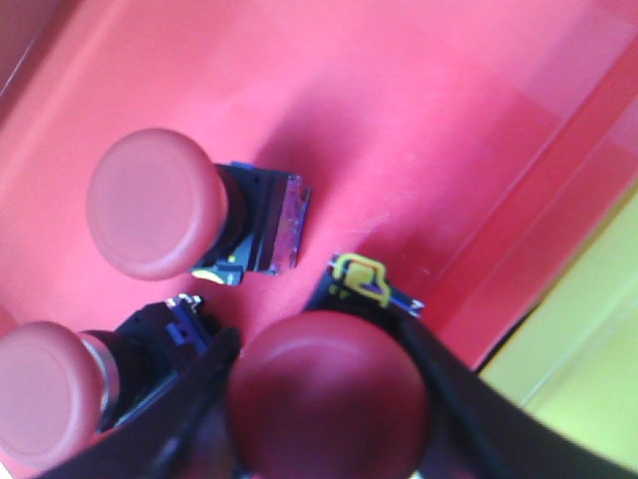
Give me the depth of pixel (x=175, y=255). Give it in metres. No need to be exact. Its depth is about 0.12 metres.
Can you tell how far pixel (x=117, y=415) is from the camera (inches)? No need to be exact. 6 inches from the camera.
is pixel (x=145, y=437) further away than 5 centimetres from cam yes
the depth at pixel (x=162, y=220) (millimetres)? Close to 123 millimetres.
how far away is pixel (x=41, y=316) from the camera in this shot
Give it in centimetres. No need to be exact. 23 centimetres.
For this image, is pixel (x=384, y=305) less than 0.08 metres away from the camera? no
